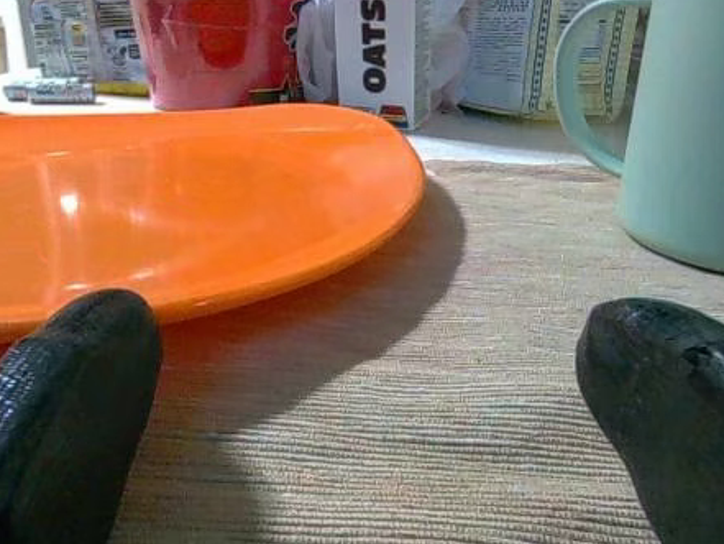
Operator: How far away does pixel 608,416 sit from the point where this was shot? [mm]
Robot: 95 mm
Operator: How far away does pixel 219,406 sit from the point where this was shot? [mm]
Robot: 113 mm
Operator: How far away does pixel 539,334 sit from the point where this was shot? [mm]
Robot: 143 mm
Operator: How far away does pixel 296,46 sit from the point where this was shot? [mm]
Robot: 394 mm
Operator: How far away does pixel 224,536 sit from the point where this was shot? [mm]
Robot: 86 mm
